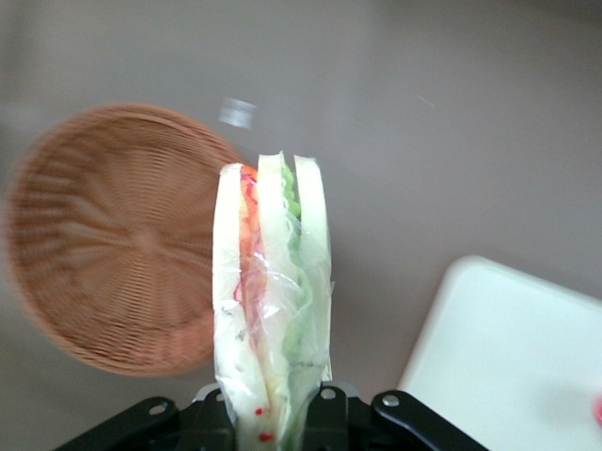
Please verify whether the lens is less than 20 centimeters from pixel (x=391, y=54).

no

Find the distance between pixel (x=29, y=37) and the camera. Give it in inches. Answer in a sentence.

In camera coordinates, pixel (x=29, y=37) has a depth of 16.6 inches.

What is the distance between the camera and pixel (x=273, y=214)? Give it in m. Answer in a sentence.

The z-distance from the camera to pixel (x=273, y=214) is 0.135 meters.

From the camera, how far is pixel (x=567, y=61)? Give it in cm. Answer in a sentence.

The camera sees pixel (x=567, y=61) at a depth of 40.4 centimeters.

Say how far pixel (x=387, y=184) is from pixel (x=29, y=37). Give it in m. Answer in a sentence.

Pixel (x=29, y=37) lies at a distance from pixel (x=387, y=184) of about 0.448 meters.

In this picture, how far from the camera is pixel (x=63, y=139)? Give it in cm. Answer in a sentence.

Pixel (x=63, y=139) has a depth from the camera of 38.0 centimeters.

